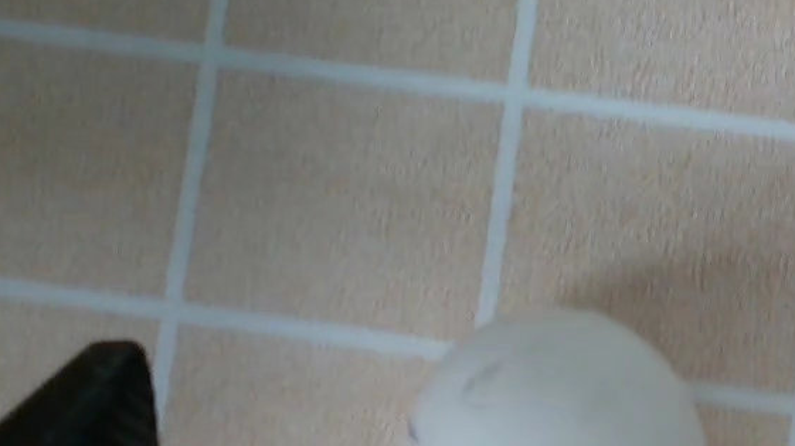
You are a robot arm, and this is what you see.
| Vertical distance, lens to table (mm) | 193 |
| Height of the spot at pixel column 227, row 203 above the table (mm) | 0 |
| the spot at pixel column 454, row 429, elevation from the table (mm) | 33 |
